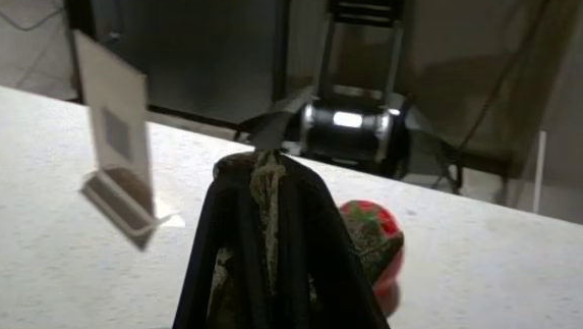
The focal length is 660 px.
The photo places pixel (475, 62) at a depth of 5.9 feet.
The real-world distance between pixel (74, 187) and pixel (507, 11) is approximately 4.4 feet.
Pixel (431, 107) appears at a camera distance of 6.2 feet.
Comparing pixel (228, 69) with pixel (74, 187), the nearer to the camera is pixel (74, 187).
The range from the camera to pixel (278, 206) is 0.4 feet.
